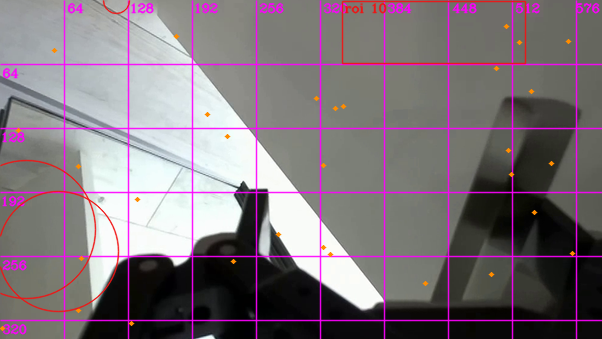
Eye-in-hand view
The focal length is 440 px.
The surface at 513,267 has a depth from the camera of 15.4 cm.
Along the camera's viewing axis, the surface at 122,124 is 109.6 cm out.
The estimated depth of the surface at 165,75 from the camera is 108.5 cm.
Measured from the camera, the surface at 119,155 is 113.6 cm away.
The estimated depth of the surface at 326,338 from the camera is 7.9 cm.
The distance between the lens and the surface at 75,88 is 100.0 cm.
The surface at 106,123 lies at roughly 107.5 cm from the camera.
